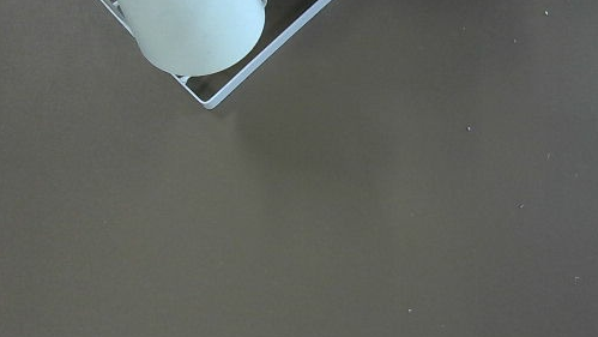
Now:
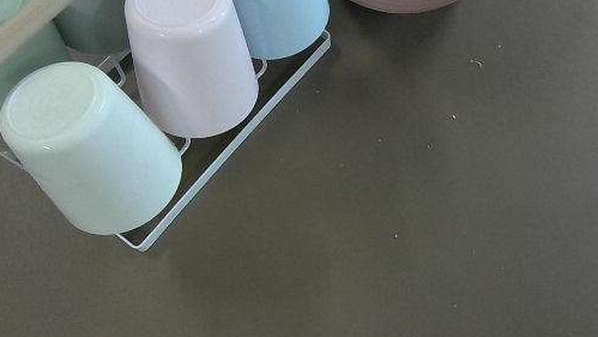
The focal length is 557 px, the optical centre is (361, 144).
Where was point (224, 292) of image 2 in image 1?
[287, 160]
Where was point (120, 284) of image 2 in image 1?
[184, 138]
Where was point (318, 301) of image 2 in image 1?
[380, 182]
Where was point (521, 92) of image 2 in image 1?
out of view
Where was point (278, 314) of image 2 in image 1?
[339, 190]
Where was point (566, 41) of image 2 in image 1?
out of view
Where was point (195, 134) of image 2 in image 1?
out of view
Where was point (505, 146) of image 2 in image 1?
[597, 52]
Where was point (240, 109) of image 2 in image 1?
out of view
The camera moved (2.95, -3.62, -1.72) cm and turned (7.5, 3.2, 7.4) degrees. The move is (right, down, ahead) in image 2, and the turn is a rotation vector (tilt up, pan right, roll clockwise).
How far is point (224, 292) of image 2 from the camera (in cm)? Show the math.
Same point in image 1: (287, 160)
Lens distortion: small
With the camera's turn undone = (287, 160) rotated by (-7.5, -3.2, -7.4) degrees = (261, 246)
Disparity in y = 246 − 292 = -46 px
Pixels from centre = 246 − 144 = 102 px
Depth = (focal length × move down − pixels from centre × move ahead) / disparity = (557 × (-3.62) − 102 × (-1.72)) / (-46) = (-2016.34 − (-175.44)) / (-46) = -1840.9 / (-46) = 40.0 cm
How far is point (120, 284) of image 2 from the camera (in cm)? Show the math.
Same point in image 1: (184, 138)
Lens distortion: small
With the camera's turn undone = (184, 138) rotated by (-7.5, -3.2, -7.4) degrees = (153, 237)
Disparity in y = 237 − 284 = -47 px
Pixels from centre = 237 − 144 = 93 px
Depth = (focal length × move down − pixels from centre × move ahead) / disparity = (557 × (-3.62) − 93 × (-1.72)) / (-47) = (-2016.34 − (-159.96)) / (-47) = -1856.38 / (-47) = 39.5 cm
